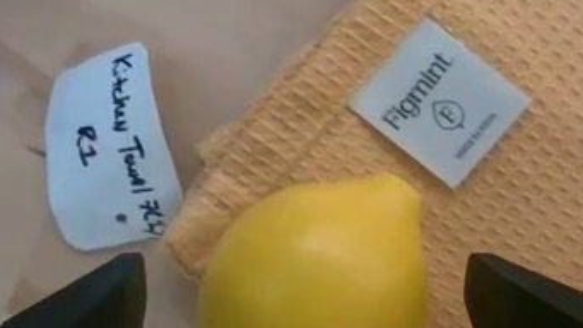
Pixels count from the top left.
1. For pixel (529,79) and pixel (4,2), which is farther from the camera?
pixel (4,2)
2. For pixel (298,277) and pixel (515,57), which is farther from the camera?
pixel (515,57)
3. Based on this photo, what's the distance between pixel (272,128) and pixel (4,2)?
8.6cm
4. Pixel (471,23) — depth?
12.3cm
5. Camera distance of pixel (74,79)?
14.2cm
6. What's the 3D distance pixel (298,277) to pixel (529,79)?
6.8cm
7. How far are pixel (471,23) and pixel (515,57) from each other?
1.2cm
